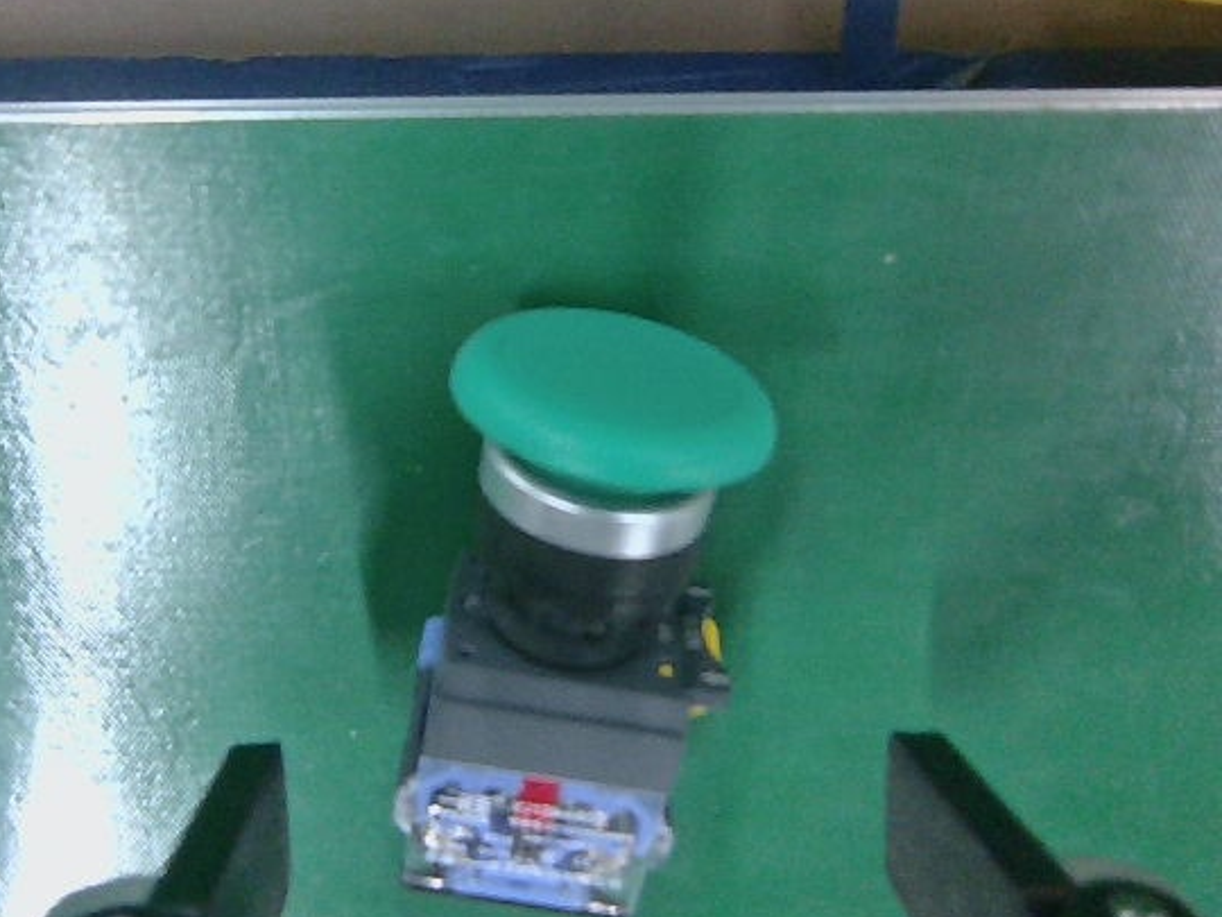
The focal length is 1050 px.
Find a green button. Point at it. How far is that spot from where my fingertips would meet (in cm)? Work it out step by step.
Where the fingertips would meet: at (579, 766), depth ≈ 16.0 cm
Green button: at (605, 399), depth ≈ 13.1 cm
Forward = object depth − fingertip depth = 13.1 − 16.0 = -2.9 cm
Right of the fingertips ≈ 0.1 cm
Down from the fingertips ≈ -5.6 cm
Straight-line distance = √(forward² + right² + down²) = √((-2.9)² + 0.1² + (-5.6)²) = 6.3 cm
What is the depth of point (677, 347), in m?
0.140
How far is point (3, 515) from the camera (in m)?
0.155
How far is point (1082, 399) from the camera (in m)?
0.144
